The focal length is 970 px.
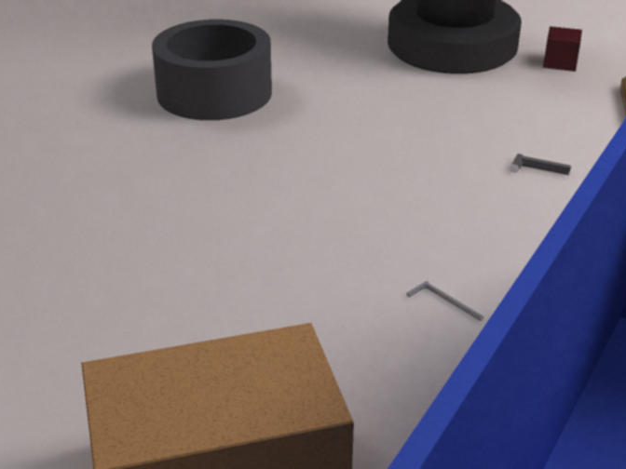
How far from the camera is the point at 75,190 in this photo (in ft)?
2.353

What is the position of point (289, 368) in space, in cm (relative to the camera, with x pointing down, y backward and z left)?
(6.6, -47.3, 1.2)

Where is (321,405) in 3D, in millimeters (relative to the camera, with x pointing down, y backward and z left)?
(80, -453, -4)

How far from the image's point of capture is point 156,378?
46.8 cm

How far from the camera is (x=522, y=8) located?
1006mm

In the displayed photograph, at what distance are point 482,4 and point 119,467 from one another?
0.592m

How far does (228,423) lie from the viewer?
17.45 inches

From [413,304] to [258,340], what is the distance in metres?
0.148

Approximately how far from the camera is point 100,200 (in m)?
0.706

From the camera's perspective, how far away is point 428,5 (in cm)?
87.9

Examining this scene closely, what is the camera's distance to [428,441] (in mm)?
285

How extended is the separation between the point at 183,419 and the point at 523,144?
42.8 centimetres

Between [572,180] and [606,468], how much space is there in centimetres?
28.7

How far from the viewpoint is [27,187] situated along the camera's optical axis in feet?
2.364
